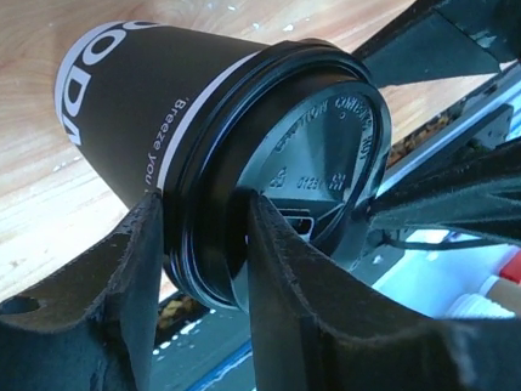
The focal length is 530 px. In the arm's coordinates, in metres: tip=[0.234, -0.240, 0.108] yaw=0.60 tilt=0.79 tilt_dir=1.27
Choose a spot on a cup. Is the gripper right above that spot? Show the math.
Cup: pixel (130, 107)
Where the gripper would land: (68, 109)
Offset right in the image ≈ -0.002 m
Offset up in the image ≈ 0.018 m
Image right, in the arm's axes = (cos(yaw), sin(yaw)) = (cos(0.60), sin(0.60)) = (0.825, 0.565)
Image up, in the arm's axes = (-sin(yaw), cos(yaw)) = (-0.565, 0.825)
Move = offset right × image right + offset up × image up = -0.002 × (0.825, 0.565) + 0.018 × (-0.565, 0.825) = (-0.012, 0.014) m
Target = tip + move = (0.234, -0.240) + (-0.012, 0.014) = (0.222, -0.226) m
Distance to move = √((-0.012)² + 0.014²) = 0.018 m
Lined up (within 0.02 m)? 0.018 < 0.02, so yes
